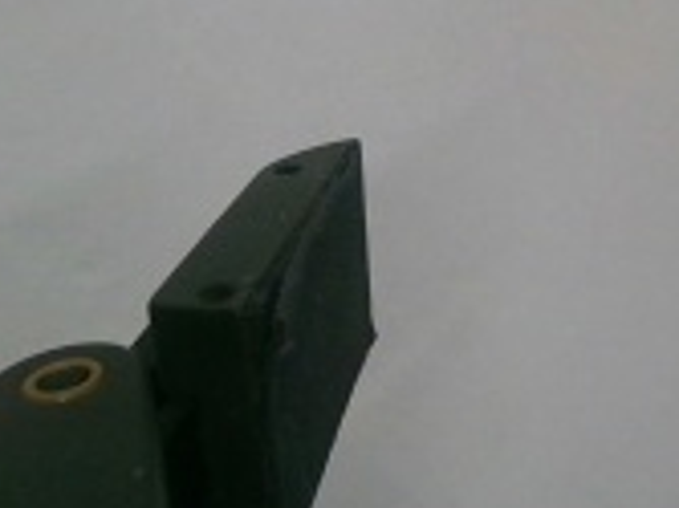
[request] Tell me the distance from the camera to the spot at pixel column 485, row 339. Use meters. Answer in JSON.
[reply] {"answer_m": 0.173}
[request] What is the depth value of the spot at pixel column 672, row 432 (meters)? Answer in JSON.
[reply] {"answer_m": 0.173}
[request] Is the spot at pixel column 331, row 6 more than 0.1 metres from where the picture was taken? Answer in JSON.
[reply] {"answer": true}
[request] I want to know how far the spot at pixel column 457, row 111 is from the camera. Use meters. Answer in JSON.
[reply] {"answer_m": 0.196}
[request] Checking: how far is the spot at pixel column 79, row 119 from my camera right now (meters)? Answer in JSON.
[reply] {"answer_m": 0.175}
